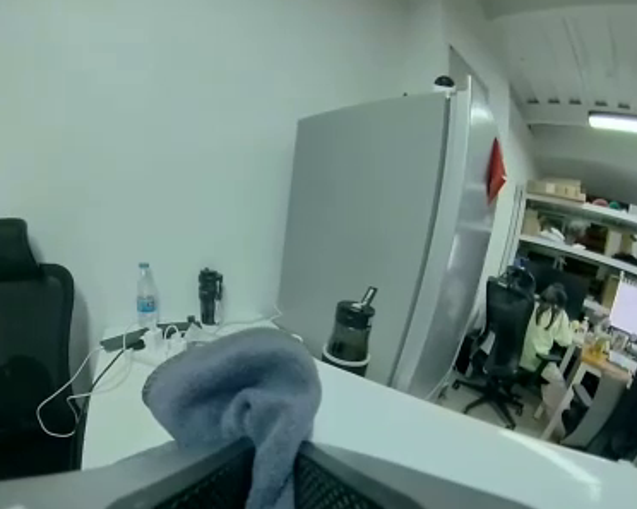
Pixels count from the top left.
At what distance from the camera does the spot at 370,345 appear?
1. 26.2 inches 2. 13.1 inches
1
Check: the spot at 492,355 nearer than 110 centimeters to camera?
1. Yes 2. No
2
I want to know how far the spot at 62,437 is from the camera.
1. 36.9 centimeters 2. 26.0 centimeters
1
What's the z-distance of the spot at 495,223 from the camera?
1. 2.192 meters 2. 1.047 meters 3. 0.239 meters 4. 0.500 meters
1
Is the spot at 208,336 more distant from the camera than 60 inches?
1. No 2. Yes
1
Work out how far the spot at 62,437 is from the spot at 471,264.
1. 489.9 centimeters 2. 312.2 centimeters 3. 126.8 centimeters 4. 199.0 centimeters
3
